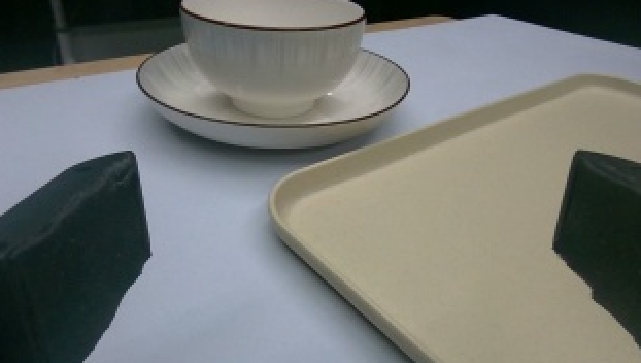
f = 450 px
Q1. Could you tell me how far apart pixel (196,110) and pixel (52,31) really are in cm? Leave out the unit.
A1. 146.0

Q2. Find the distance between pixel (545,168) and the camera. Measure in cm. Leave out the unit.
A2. 27.4

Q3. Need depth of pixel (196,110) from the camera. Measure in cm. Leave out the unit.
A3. 30.3

